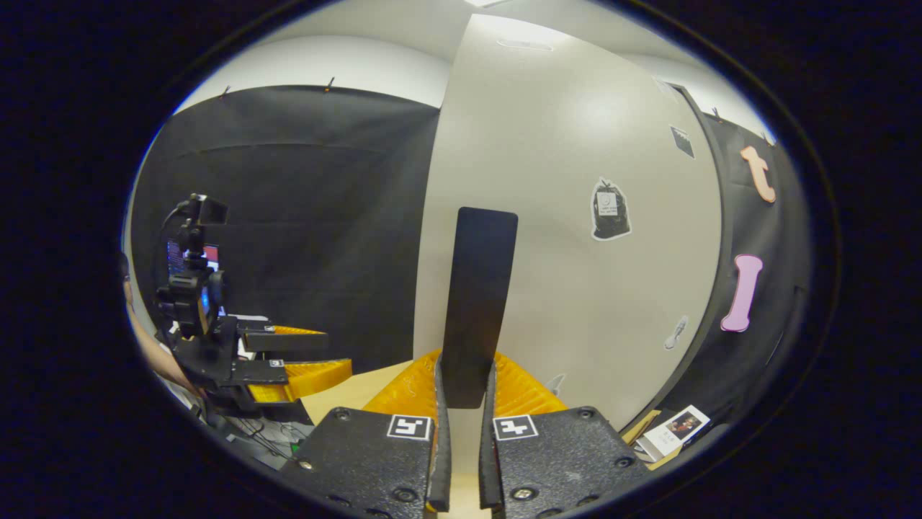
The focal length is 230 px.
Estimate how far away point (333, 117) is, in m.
0.402
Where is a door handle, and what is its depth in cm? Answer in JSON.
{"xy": [477, 303], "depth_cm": 11.6}
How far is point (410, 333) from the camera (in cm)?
74.7
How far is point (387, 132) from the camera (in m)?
0.520
